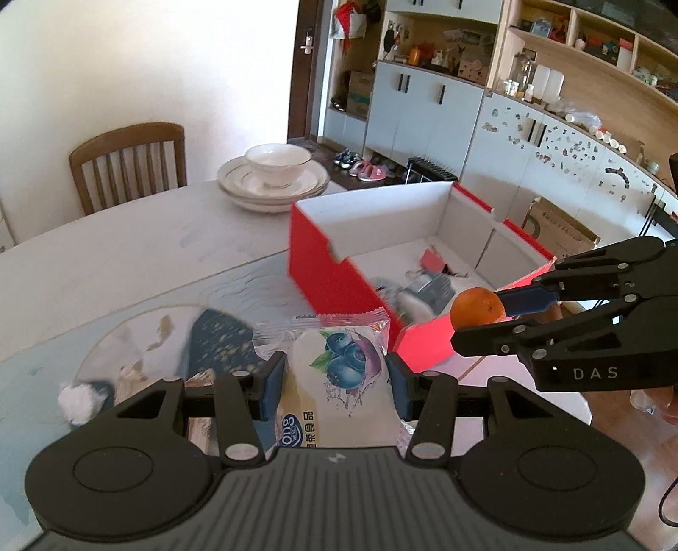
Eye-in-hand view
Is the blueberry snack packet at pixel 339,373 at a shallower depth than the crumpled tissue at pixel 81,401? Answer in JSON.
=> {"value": true}
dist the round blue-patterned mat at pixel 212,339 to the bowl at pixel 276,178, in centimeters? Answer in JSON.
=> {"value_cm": 29.9}
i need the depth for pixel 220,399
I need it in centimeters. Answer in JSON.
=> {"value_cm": 8.3}
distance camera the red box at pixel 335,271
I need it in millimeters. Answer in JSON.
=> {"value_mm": 311}
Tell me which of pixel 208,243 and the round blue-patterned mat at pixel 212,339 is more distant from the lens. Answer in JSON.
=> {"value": "pixel 208,243"}
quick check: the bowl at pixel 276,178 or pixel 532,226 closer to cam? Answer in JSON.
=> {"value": "bowl at pixel 276,178"}
